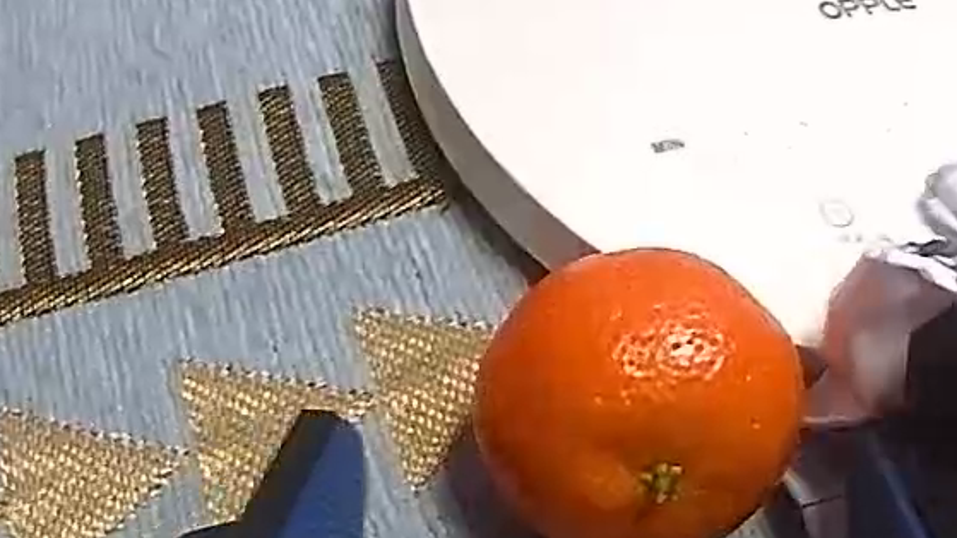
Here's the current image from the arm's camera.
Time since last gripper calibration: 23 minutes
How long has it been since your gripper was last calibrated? It has been 23 minutes since the last gripper calibration.
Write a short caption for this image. A bright citrus fruit rests on patterned cloth next to a round white device.
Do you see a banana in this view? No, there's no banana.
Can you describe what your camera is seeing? An orange citrus fruit sits close to the camera beside a round white object, on a blue-grey fabric with a woven gold and brown pattern.
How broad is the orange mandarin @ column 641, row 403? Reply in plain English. The width of the orange mandarin @ column 641, row 403 is 3.6 cm.
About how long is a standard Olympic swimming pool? 50 metres
